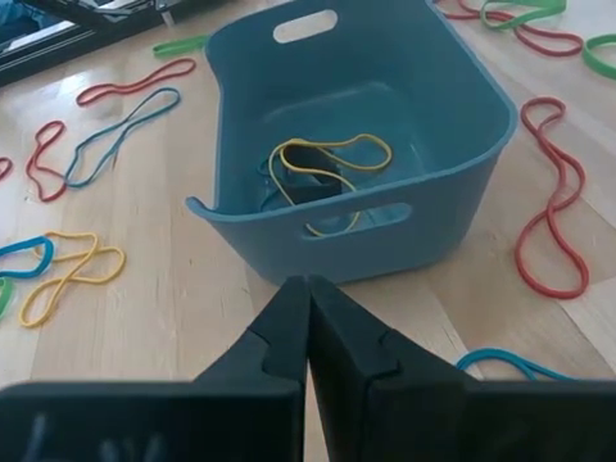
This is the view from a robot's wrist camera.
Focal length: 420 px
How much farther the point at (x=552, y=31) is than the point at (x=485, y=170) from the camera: 0.175 m.
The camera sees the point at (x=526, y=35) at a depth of 0.345 m.
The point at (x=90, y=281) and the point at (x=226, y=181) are 0.121 m apart.
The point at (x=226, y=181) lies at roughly 0.238 m from the camera.
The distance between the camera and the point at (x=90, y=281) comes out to 0.268 m.
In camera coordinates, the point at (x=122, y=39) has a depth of 0.555 m.
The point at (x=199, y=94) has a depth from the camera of 0.403 m.
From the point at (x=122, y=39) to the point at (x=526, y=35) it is 0.491 m.
